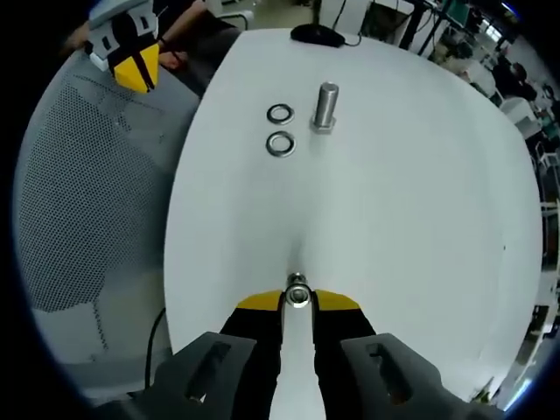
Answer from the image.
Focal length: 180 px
1. Estimate the real-world distance between point (380, 143) and the washer at (297, 295).
Roughly 20.9 cm
2. Find the depth of the washer at (297, 295).
Roughly 12.4 cm
3. Which is nearer to the camera, would you say: point (380, 143) or point (351, 280)?
Point (351, 280)
4. How far from point (360, 250) is point (374, 324)?
Roughly 9.5 cm
